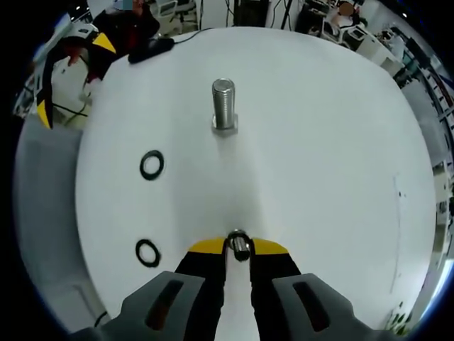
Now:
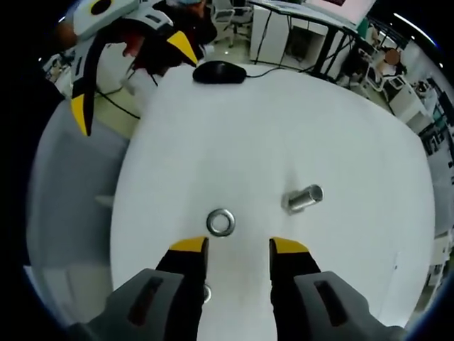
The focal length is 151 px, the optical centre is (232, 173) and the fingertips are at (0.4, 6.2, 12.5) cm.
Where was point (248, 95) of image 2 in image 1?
[178, 58]
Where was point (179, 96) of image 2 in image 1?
[119, 81]
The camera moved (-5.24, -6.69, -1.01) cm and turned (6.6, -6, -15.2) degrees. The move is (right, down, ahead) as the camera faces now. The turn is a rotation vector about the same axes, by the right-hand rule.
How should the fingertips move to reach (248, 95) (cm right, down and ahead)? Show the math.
Same point in image 1: (178, 58)
Lens distortion: too large to triangulate
Estimated depth ~ 25.1 cm
Right of the camera ~ 3.0 cm
Down from the camera ~ -14.4 cm
Offset = (right, down, depth) - fingertips = (3.0, -14.4, 25.1) - (0.4, 6.2, 12.5) = (2.6, -20.6, 12.6) cm
If I closed now, would that point be between the fingertips? no
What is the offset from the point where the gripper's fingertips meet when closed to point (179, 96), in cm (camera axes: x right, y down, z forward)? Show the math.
Same point in image 1: (119, 81)
Lens distortion: too large to triangulate
Estimated depth ~ 25.3 cm
Right of the camera ~ -10.3 cm
Down from the camera ~ -15.0 cm
Offset = (right, down, depth) - fingertips = (-10.3, -15.0, 25.3) - (0.4, 6.2, 12.5) = (-10.7, -21.2, 12.8) cm
If I closed now, would that point be between the fingertips? no
